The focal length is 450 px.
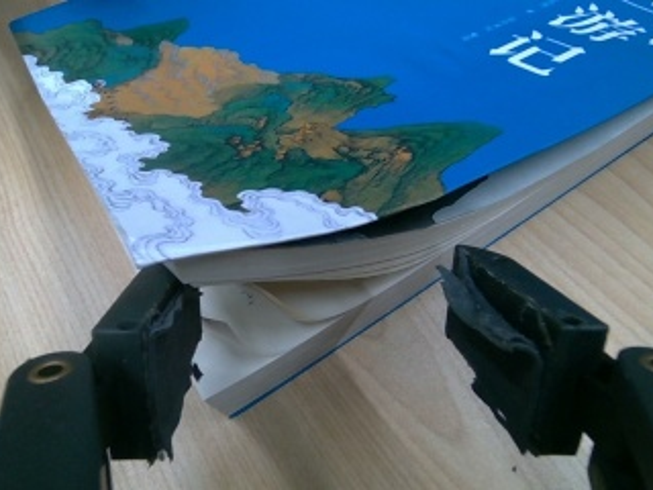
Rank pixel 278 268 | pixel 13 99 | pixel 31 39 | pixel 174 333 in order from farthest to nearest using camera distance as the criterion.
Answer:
pixel 13 99 → pixel 31 39 → pixel 278 268 → pixel 174 333

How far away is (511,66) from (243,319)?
0.404 feet

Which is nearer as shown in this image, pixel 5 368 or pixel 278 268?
pixel 278 268

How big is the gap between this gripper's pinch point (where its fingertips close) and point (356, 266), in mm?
9

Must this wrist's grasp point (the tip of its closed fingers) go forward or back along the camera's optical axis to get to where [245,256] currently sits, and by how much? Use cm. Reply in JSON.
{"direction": "back", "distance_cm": 2.8}

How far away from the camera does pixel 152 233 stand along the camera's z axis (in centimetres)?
7.7

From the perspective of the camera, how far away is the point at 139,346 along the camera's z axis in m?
0.06

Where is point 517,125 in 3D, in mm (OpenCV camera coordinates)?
(57, -36, 138)

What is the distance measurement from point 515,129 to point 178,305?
0.363 feet

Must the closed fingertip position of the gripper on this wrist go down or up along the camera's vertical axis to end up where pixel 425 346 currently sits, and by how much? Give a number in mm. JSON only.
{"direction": "down", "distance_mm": 25}

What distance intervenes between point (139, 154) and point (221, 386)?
0.07 metres

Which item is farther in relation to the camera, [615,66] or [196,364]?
[615,66]

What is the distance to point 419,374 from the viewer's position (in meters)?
0.14

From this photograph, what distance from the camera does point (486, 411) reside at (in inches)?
5.32

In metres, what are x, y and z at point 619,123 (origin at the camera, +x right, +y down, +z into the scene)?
(0.092, -0.039, 0.149)

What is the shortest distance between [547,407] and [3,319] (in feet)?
0.50

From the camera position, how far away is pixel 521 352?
0.08 meters

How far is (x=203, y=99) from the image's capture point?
5.26 inches

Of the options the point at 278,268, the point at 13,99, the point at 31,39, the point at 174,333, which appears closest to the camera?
the point at 174,333

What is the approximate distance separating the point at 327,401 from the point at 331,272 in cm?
4.6

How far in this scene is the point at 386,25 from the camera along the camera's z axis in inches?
6.42

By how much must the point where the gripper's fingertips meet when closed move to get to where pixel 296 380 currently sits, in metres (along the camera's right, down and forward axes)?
(-0.008, 0.035, 0.022)

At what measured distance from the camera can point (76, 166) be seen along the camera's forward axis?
0.17 meters

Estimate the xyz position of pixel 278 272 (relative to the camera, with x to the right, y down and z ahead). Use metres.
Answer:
(-0.011, 0.006, 0.099)

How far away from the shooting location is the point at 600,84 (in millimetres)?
150

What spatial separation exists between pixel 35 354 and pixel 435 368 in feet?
0.41

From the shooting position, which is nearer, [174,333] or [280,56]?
[174,333]
